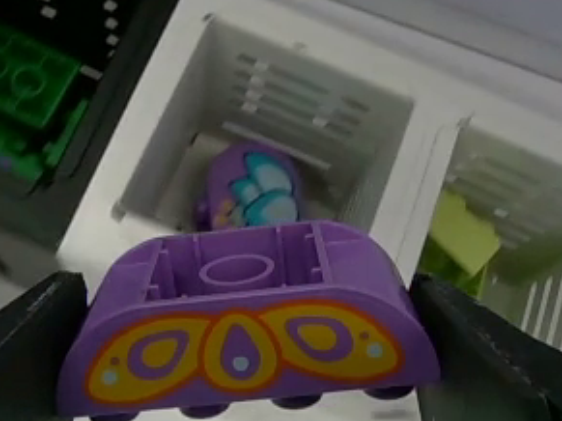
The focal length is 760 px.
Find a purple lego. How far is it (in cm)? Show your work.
Pixel: (282, 313)
Endpoints: (78, 337), (411, 304)
Apparent span = sqrt((411 - 78)^2 + (337 - 304)^2) = 335 px
Physical span: about 5.4 cm
Distance from the camera = focal length * physical span / apparent span = 760 * 5.4 / 335 = 12.3 cm
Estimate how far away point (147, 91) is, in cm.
24.2
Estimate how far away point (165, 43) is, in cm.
24.8
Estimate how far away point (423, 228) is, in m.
0.240
